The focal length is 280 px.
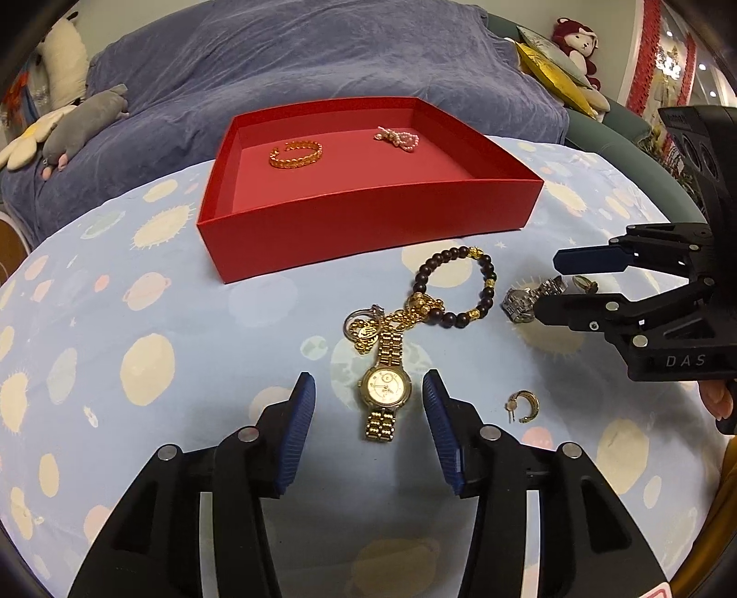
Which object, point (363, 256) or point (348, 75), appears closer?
point (363, 256)

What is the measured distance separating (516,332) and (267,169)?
0.271 meters

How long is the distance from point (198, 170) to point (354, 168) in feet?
0.628

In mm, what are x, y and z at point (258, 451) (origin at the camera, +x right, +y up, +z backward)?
(-32, -41, -71)

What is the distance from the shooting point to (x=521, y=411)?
0.414 feet

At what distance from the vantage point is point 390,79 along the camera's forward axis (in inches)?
25.47

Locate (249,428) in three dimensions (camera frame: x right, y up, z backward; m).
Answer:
(-0.037, -0.036, -0.076)

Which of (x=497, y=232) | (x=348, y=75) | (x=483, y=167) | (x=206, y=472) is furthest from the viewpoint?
(x=348, y=75)

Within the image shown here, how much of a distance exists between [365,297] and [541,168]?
0.348m

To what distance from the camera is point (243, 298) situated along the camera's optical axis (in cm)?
16.0

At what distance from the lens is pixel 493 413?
0.414 ft

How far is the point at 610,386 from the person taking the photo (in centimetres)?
13.2

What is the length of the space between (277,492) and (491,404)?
0.357ft

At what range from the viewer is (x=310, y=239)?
0.162 meters

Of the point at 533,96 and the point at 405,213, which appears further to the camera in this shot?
the point at 533,96

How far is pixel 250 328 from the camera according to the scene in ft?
0.487

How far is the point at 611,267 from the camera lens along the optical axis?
0.134 meters

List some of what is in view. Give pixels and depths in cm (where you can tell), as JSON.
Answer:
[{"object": "gold watch", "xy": [385, 389], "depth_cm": 12.1}, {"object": "gold bangle", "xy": [296, 153]}, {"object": "small gold earring", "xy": [523, 407], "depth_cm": 12.8}, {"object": "worktop", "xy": [184, 368], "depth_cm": 13.0}, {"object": "dark bead bracelet", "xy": [454, 288]}, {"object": "red box", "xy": [369, 226], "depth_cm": 16.8}]
